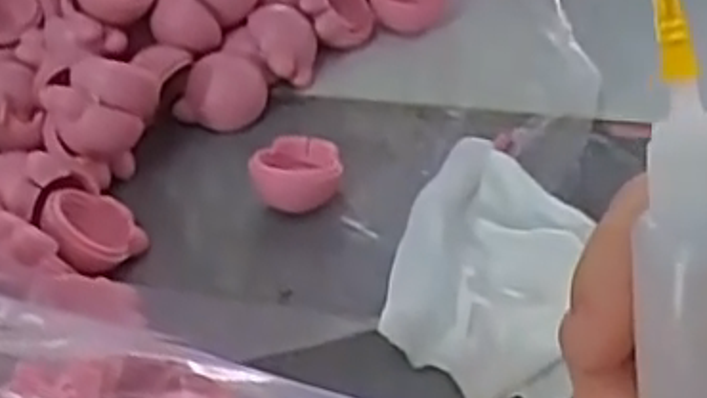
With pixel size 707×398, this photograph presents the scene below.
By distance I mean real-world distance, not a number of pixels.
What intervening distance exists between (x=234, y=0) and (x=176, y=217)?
89 millimetres

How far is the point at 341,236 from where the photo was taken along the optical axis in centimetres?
33.6

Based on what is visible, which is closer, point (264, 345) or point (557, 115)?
point (264, 345)

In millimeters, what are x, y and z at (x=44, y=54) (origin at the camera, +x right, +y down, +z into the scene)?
(-111, -52, 377)

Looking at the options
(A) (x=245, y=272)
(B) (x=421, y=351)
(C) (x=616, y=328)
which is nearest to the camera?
(C) (x=616, y=328)

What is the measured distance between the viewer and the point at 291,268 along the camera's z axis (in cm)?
32.5

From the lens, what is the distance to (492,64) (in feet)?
1.328

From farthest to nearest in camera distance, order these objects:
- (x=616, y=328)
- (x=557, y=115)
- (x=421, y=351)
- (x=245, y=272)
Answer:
(x=557, y=115), (x=245, y=272), (x=421, y=351), (x=616, y=328)

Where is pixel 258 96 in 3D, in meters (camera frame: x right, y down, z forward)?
(-0.034, -0.037, 0.381)

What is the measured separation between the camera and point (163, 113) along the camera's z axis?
0.380m

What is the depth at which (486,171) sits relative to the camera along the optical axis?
33.8 centimetres

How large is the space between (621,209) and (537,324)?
86 millimetres

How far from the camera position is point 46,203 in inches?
12.44

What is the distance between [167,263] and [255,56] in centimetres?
9.2

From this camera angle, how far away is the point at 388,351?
0.288m

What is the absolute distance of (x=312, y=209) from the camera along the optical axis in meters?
0.336

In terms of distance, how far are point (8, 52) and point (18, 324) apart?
168mm

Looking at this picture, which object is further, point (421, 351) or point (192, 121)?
point (192, 121)

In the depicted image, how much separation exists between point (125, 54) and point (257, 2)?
0.172 feet

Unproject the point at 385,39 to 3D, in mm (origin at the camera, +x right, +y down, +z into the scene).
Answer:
(12, -62, 411)

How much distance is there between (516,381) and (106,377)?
0.354 ft

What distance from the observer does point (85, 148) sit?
0.343 metres

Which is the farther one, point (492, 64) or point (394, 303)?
point (492, 64)
